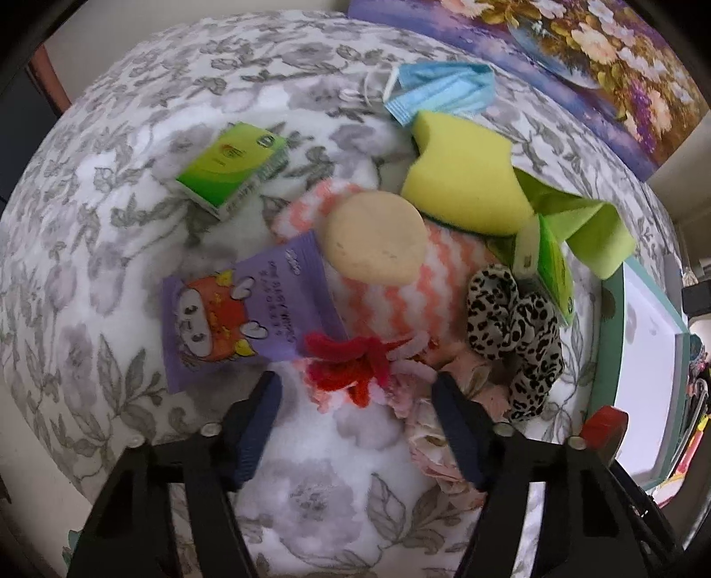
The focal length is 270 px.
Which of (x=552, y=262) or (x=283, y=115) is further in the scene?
(x=283, y=115)

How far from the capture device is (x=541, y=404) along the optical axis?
121mm

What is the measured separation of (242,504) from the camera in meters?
0.120

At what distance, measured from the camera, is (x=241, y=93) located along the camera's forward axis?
6.56 inches

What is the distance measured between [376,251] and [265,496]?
146 millimetres

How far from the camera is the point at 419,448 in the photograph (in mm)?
119

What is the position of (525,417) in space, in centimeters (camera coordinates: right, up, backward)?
(9.9, -6.5, -12.6)

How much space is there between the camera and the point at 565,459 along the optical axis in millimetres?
55

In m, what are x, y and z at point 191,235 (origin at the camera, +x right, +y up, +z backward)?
(-0.106, 0.045, -0.150)

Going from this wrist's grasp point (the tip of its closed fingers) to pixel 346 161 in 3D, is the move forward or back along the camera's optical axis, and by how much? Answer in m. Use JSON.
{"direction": "forward", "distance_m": 0.040}

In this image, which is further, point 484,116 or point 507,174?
point 484,116

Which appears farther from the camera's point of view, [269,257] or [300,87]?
[300,87]

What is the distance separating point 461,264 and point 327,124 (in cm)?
14.7

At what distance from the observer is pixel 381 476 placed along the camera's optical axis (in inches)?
5.22

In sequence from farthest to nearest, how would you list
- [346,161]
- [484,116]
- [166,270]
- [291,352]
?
[484,116]
[346,161]
[166,270]
[291,352]

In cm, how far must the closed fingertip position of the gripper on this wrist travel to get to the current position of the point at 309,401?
3.0

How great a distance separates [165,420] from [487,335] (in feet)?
0.619

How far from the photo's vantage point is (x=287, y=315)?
124 mm

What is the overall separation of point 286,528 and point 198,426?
0.268ft

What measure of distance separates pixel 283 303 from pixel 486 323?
0.328ft

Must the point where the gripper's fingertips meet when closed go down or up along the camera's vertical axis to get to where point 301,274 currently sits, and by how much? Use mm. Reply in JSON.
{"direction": "up", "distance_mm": 50}

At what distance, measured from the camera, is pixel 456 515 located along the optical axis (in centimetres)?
12.9

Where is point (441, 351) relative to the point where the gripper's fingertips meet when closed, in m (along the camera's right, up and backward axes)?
(0.045, 0.011, -0.003)

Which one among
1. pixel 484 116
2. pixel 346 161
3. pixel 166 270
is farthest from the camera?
pixel 484 116

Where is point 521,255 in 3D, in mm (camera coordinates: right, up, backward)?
(95, 28, -132)

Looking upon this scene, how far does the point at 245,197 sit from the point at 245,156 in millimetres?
27

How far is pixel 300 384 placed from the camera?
0.140 metres
